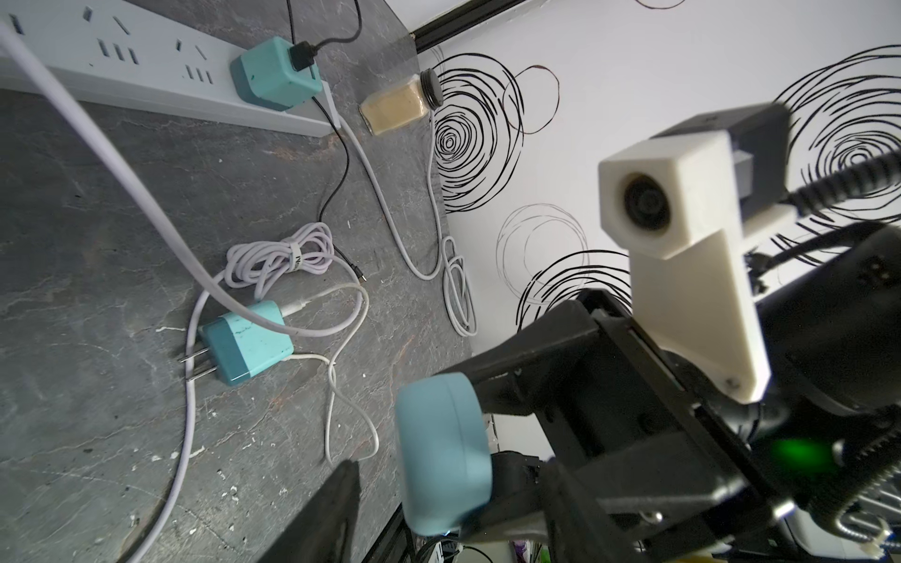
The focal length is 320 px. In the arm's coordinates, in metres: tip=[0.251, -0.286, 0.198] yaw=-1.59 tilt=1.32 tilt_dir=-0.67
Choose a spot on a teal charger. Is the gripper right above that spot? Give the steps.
Teal charger: at (270, 85)
Where the gripper would land: (110, 450)
Gap right in the image ≈ -0.009 m, after correcting for the viewing angle (in raw pixels, the point is right of the landing spot)
Gap up in the image ≈ 0.215 m
Image right, in the arm's axes = (cos(yaw), sin(yaw)) = (cos(-1.59), sin(-1.59)) = (-0.019, -1.000)
Image up, in the arm's axes = (-sin(yaw), cos(yaw)) = (1.000, -0.019)
Move = gap right * image right + gap up * image up = -0.009 * (-0.019, -1.000) + 0.215 * (1.000, -0.019) = (0.215, 0.005) m
Goal = tip + move = (0.251, -0.286) + (0.215, 0.005) = (0.466, -0.281) m
Length of the move = sqrt(0.215^2 + 0.005^2) = 0.215 m
Lined up (within 0.02 m)? 0.215 >= 0.02, so no
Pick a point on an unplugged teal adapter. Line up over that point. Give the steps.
Unplugged teal adapter: at (248, 348)
Where the gripper would land: (110, 450)
Gap right in the image ≈ 0.040 m
Gap up in the image ≈ 0.055 m
Image right, in the arm's axes = (cos(yaw), sin(yaw)) = (cos(-1.59), sin(-1.59)) = (-0.019, -1.000)
Image up, in the arm's axes = (-sin(yaw), cos(yaw)) = (1.000, -0.019)
Move = gap right * image right + gap up * image up = 0.040 * (-0.019, -1.000) + 0.055 * (1.000, -0.019) = (0.054, -0.041) m
Goal = tip + move = (0.251, -0.286) + (0.054, -0.041) = (0.305, -0.327) m
Length of the move = sqrt(0.054^2 + (-0.041)^2) = 0.068 m
Lined up already (within 0.02 m)? 0.068 >= 0.02, so no
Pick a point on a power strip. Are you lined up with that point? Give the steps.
Power strip: at (126, 57)
Where the gripper would land: (110, 450)
Gap right in the image ≈ -0.065 m, after correcting for the viewing angle (in raw pixels, the point is right of the landing spot)
Gap up in the image ≈ 0.182 m
Image right, in the arm's axes = (cos(yaw), sin(yaw)) = (cos(-1.59), sin(-1.59)) = (-0.019, -1.000)
Image up, in the arm's axes = (-sin(yaw), cos(yaw)) = (1.000, -0.019)
Move = gap right * image right + gap up * image up = -0.065 * (-0.019, -1.000) + 0.182 * (1.000, -0.019) = (0.183, 0.062) m
Goal = tip + move = (0.251, -0.286) + (0.183, 0.062) = (0.434, -0.224) m
Length of the move = sqrt(0.183^2 + 0.062^2) = 0.193 m
Lined up (within 0.02 m)? 0.193 >= 0.02, so no
